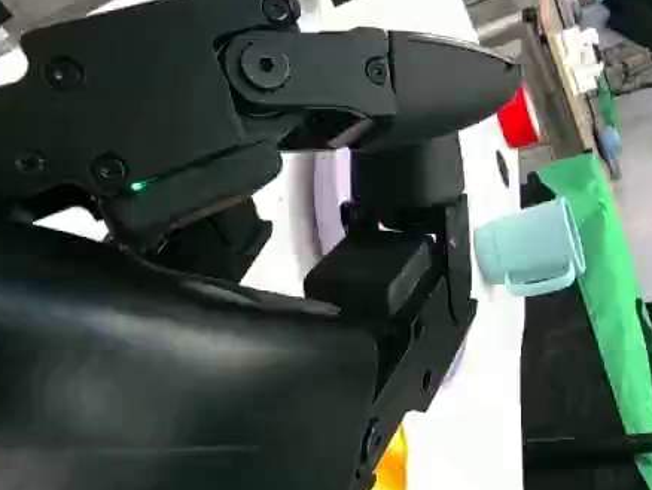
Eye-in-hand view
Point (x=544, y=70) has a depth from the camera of 70.5 in.
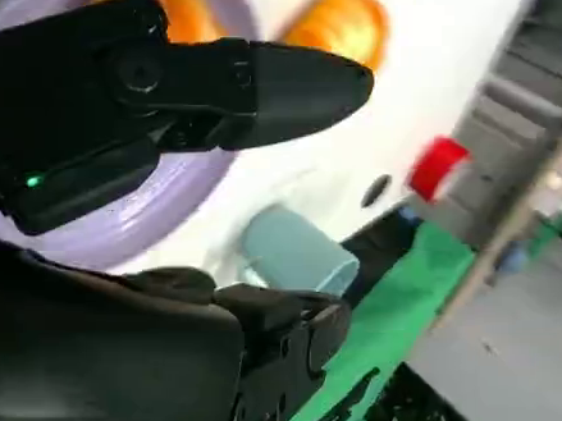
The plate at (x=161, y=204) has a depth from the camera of 13.1 in.
